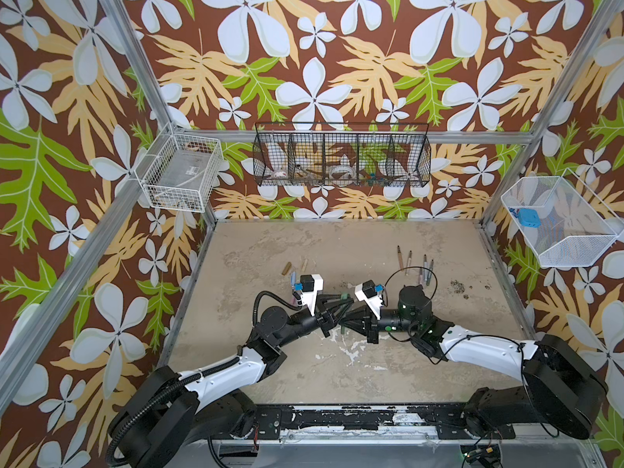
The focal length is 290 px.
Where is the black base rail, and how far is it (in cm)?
(293, 421), 76.3 cm
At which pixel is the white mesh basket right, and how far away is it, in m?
(559, 219), 0.848 m
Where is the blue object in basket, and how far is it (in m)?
(527, 217), 0.871 m
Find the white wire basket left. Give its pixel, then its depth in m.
(182, 171), 0.873 m
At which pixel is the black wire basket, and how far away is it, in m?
(342, 155), 1.001 m
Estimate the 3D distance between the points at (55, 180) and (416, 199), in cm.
108.8
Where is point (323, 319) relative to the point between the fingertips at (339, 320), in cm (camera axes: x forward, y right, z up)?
-9.2, -3.6, 2.5
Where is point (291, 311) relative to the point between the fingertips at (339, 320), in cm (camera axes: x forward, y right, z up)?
-4.6, -11.7, 3.3
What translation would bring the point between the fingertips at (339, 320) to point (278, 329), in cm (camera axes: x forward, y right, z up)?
-15.2, -12.7, 1.9
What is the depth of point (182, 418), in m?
0.416
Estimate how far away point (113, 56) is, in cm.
70.5
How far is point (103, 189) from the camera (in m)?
0.670
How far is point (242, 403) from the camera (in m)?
0.649
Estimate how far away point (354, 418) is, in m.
0.767
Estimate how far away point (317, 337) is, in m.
0.903
